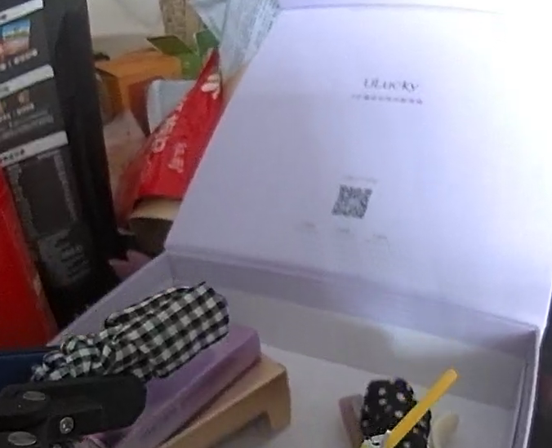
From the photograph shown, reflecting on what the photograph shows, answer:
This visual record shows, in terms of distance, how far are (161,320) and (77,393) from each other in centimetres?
4.3

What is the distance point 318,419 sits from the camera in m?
0.240

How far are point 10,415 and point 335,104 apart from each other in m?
0.263

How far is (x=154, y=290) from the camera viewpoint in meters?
0.304

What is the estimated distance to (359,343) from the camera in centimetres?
26.4

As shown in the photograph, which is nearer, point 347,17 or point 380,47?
point 380,47

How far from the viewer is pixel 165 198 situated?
338mm

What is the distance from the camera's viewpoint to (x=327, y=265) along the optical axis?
26.4 cm

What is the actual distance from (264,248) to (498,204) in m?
0.129

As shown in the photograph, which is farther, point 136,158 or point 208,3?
point 208,3

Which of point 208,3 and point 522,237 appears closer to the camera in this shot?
point 522,237

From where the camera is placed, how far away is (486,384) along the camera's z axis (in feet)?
0.763

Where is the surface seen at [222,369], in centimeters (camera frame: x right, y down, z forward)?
(-2.3, 6.2, 21.0)

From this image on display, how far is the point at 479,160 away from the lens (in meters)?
0.260

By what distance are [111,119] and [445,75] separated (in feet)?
1.102

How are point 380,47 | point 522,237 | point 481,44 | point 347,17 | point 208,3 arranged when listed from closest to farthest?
point 522,237 → point 481,44 → point 380,47 → point 347,17 → point 208,3

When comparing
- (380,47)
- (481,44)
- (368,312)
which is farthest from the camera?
(380,47)

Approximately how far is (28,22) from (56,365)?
10.47 inches

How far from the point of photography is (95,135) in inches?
13.43

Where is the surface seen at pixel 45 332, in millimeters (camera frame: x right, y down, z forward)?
(-144, 60, 285)

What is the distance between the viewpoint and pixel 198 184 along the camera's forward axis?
325mm

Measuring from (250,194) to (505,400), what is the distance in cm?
18.6

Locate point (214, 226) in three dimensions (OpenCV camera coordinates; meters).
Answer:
(-0.037, 0.001, 0.304)
